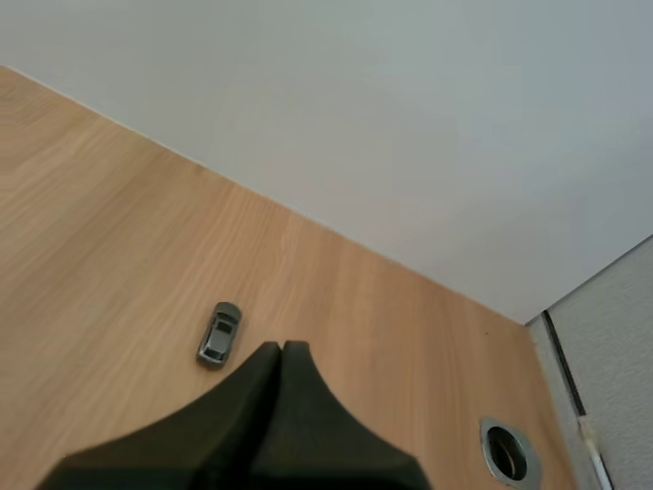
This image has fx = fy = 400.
Question: Estimate the camera's range to the car at (219, 335). Measure in cm.
Answer: ~34.6 centimetres

Question: Looking at this photo, what's the depth of point (223, 69), in cm?
Answer: ~43.0 centimetres

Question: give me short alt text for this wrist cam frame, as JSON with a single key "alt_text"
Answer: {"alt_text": "A small grey toy car on a wood-grain table, with dark gripper fingers at the bottom edge of the view"}

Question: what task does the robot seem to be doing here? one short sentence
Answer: It looks like the gripper may be approaching the small toy car on the table, perhaps to pick it up.

Question: From the camera's point of view, is point (90, 177) or point (9, 273) farther away?
Answer: point (90, 177)

Question: How do point (251, 330) and point (119, 314) compare, which is closer to the camera?
Answer: point (119, 314)

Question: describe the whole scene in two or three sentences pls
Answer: A wood-grain tabletop holds a small grey toy car, with dark gripper fingers reaching in from the bottom of the frame. A plain whitish surface stands behind the table, and a grey textured panel is at the right. Near the table's right side there is a round hole with a metallic-looking rim.

